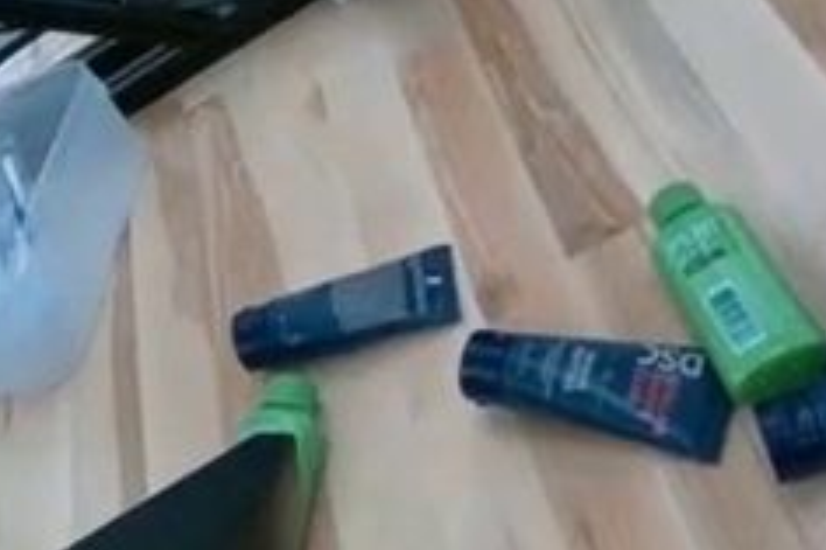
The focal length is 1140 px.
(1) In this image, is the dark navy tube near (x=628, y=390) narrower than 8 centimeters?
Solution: Yes
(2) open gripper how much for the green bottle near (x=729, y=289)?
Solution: About 3.6 centimeters across.
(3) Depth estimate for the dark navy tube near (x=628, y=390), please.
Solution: Around 41.7 centimeters.
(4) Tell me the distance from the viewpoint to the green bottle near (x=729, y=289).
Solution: The green bottle near (x=729, y=289) sits about 41.0 centimeters away.
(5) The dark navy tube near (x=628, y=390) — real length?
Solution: 10.4 centimeters end to end.
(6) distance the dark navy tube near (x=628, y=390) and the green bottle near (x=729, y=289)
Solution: They're about 5.2 centimeters apart.
